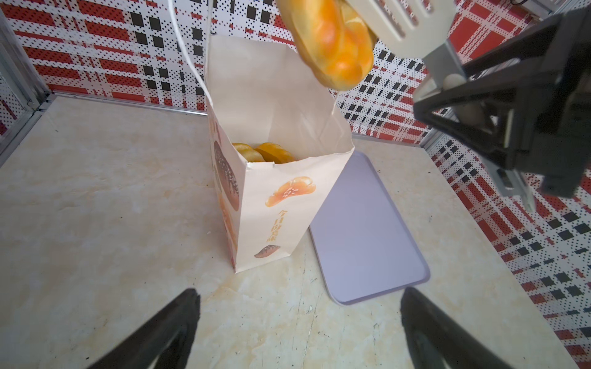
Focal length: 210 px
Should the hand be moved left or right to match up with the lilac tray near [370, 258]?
Right.
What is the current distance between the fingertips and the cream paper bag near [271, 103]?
33.5 centimeters.
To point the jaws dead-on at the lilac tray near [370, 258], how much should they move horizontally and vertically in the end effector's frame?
Right: 15.8 centimeters; down: 25.6 centimeters.
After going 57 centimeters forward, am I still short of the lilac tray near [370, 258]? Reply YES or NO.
NO.
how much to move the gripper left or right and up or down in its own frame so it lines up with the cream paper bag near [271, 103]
Left: 4.6 centimeters; up: 3.9 centimeters.
